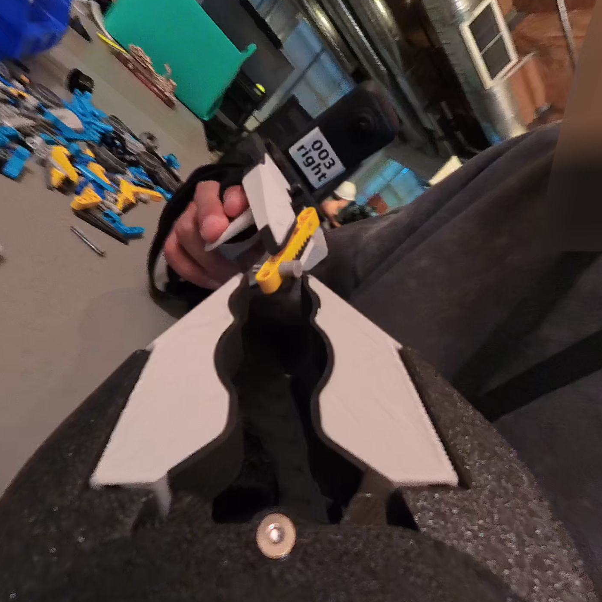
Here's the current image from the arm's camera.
Okay, the spot at (155, 563) versus the spot at (25, 354): which one's closer to the camera? Answer: spot at (155, 563)
Depth estimate for the spot at (430, 64), please. [millimeters] Just the number. Answer: 5003
Estimate the real-world distance between the spot at (308, 587) and the spot at (137, 15). [millimeters] Just the number. Answer: 1491
How far is the spot at (212, 355) from where the picture was taken, in millimeters? Just the number. Answer: 89
Out of the spot at (308, 587) and the spot at (137, 15), which is closer in? Answer: spot at (308, 587)
Depth estimate for the spot at (103, 340), please. [millimeters] Just the number. Answer: 213
how far between the spot at (155, 563) and the spot at (25, 354)
[millimeters] Just the number. Answer: 172
